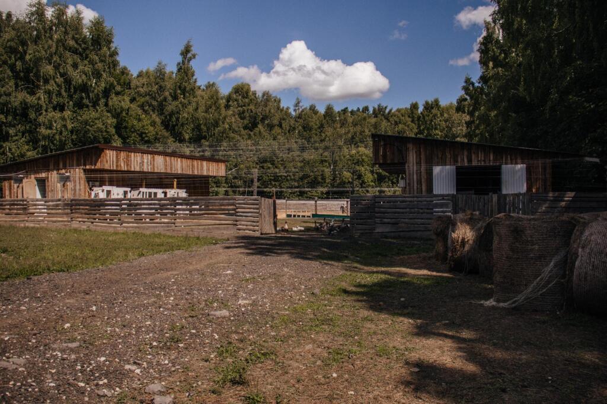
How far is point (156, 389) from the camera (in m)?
3.746
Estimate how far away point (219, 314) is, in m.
5.910
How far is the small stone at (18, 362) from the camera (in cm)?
409.4
